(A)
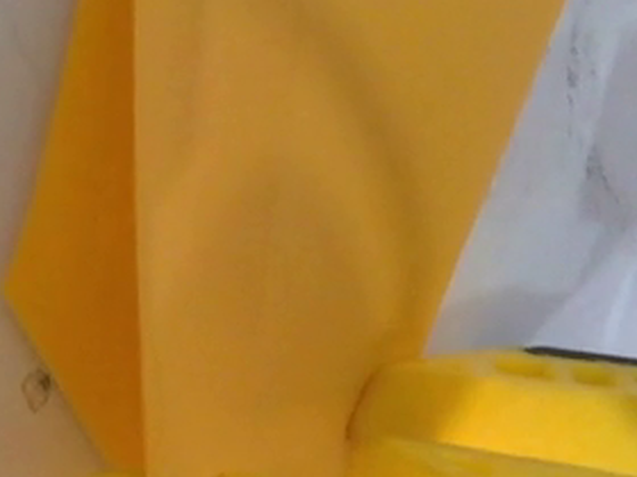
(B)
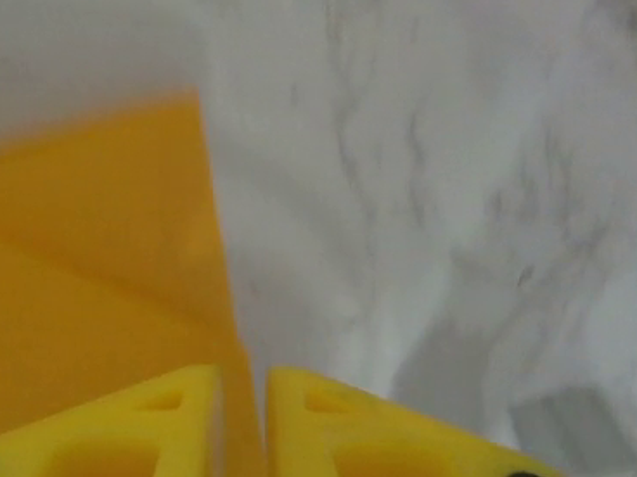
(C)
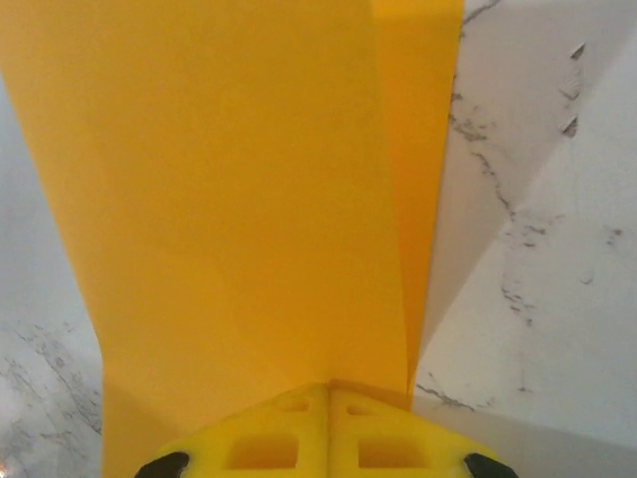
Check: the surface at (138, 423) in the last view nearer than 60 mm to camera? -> No.
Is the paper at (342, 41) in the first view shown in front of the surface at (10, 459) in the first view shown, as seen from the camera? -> No.
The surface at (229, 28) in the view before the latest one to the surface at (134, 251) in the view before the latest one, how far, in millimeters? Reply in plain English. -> Just about 57 mm.
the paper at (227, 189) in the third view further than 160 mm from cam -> No.
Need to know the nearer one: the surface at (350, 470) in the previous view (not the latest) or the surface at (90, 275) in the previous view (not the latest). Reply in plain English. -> The surface at (350, 470) in the previous view (not the latest) is the nearer one.
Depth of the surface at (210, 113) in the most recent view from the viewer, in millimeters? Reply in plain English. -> Looks like 85 mm.
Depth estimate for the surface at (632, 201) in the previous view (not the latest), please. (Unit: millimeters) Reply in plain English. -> About 387 mm.
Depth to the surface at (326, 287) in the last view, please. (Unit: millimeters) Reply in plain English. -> I'd estimate 79 mm.
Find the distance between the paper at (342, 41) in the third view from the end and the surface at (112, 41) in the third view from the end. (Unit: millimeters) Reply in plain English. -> Around 37 mm.
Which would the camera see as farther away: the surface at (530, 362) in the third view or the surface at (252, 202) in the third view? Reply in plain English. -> The surface at (252, 202) in the third view, it's more distant.
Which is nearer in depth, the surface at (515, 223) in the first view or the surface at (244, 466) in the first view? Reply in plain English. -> The nearer one is the surface at (244, 466) in the first view.
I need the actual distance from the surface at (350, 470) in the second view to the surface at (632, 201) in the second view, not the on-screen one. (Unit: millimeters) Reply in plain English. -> ~358 mm
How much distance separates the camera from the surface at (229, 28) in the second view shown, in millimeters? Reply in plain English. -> 157 mm or so.
